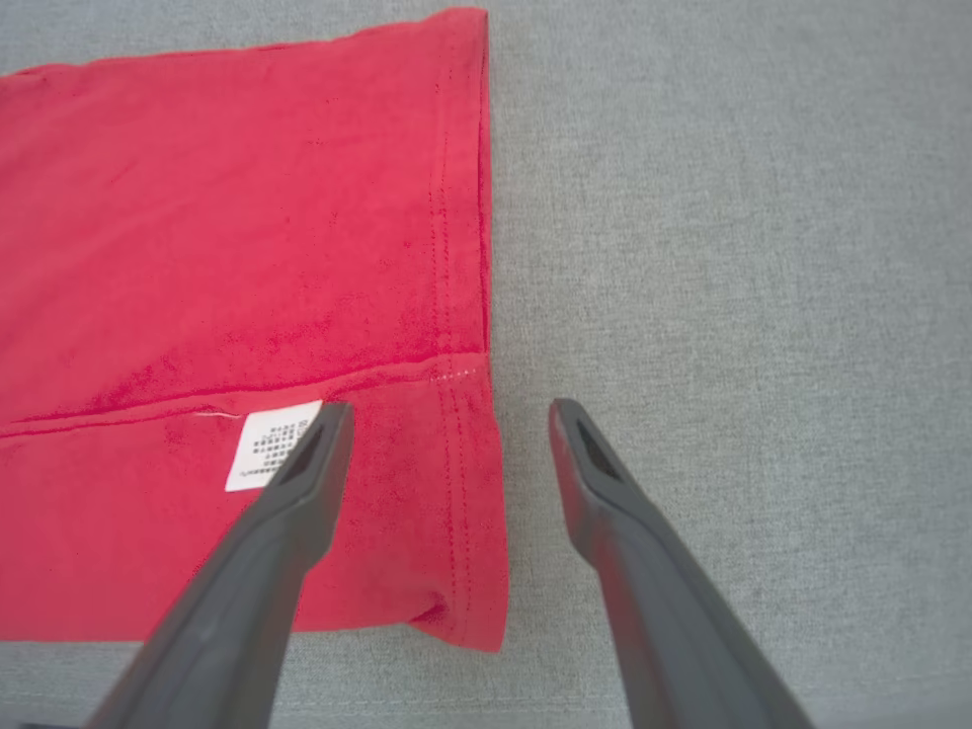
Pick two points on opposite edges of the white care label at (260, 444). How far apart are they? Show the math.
True size ≈ 3.4 cm
Opposite edges: (227, 491), (287, 407)
Apparent size = √((287 − 227)² + (491 − 407)²) = 103 px
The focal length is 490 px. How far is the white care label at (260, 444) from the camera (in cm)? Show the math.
Distance = focal length × true size ÷ apparent size = 490 × 3.4 ÷ 103 = 16.2 cm
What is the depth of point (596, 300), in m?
0.178
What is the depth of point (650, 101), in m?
0.193
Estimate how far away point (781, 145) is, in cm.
18.7
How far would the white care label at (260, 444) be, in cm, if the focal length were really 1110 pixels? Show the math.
Distance = focal length × true size ÷ apparent size = 1110 × 3.4 ÷ 103 = 36.6 cm
